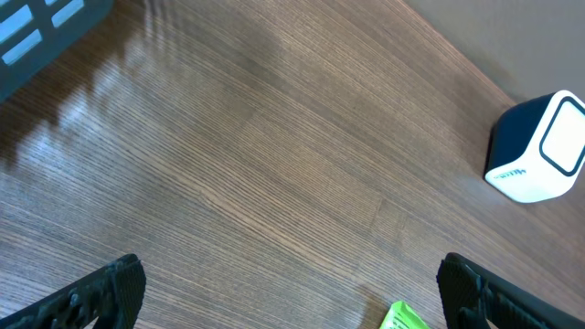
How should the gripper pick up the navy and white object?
Grip it gently by opposite sides.
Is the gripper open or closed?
The gripper is open, with its fingers wide apart.
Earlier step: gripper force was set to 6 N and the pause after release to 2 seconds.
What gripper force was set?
6 N
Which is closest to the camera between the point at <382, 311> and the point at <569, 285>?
the point at <382, 311>
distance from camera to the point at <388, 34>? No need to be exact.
39 centimeters
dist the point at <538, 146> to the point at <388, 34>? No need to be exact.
23 centimeters
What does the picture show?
A brown wood-grain surface seen from above, with a navy and white object at the right, part of a dark slotted item at the top left, a bit of something green at the bottom, and two black gripper fingers.
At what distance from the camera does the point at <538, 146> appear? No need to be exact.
35 centimeters
